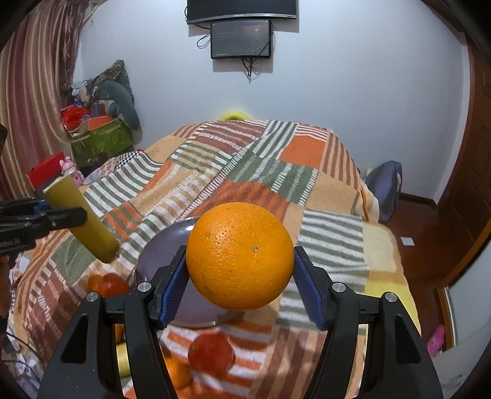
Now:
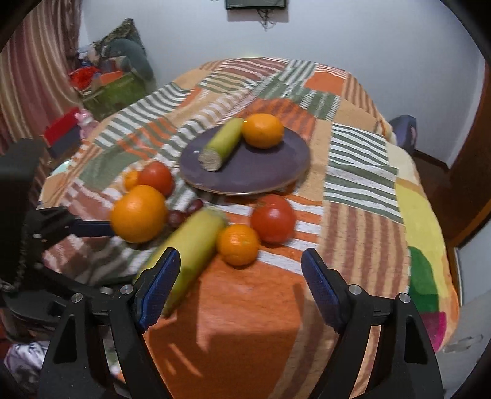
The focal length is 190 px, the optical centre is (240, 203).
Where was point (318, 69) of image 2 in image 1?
[298, 132]
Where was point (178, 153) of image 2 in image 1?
[138, 255]
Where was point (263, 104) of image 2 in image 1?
[229, 192]
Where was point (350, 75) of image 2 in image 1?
[332, 135]
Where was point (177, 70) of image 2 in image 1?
[162, 121]
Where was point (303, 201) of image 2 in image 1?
[251, 327]
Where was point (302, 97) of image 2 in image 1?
[274, 177]
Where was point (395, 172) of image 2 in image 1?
[366, 275]
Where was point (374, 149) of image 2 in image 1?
[348, 240]
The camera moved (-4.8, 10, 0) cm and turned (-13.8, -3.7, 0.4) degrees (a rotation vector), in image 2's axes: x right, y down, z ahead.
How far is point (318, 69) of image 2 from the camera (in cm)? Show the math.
Same point in image 1: (298, 132)
Lens distortion: too large to triangulate
Estimated depth ≈ 51.7 cm
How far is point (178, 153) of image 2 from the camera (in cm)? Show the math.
Same point in image 1: (138, 255)
Lens distortion: too large to triangulate
Estimated depth ≈ 30.0 cm
